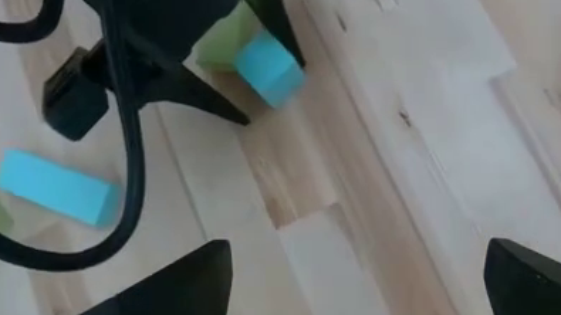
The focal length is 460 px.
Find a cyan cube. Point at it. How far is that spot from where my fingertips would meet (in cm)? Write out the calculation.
Where the fingertips would meet: at (362, 261), depth ~ 10.9 cm
Cyan cube: at (270, 68), depth ~ 27.6 cm
Ahead = object depth - fingertip depth = 27.6 - 10.9 = 16.7 cm
Right of the fingertips ~ -3.9 cm
Down from the fingertips ~ -8.6 cm
Distance = sqrt(ahead**2 + right**2 + down**2) = sqrt(16.7**2 + (-3.9)**2 + (-8.6)**2) = 19.2 cm
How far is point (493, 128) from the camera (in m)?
0.272
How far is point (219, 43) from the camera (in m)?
0.297
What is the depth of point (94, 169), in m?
0.324
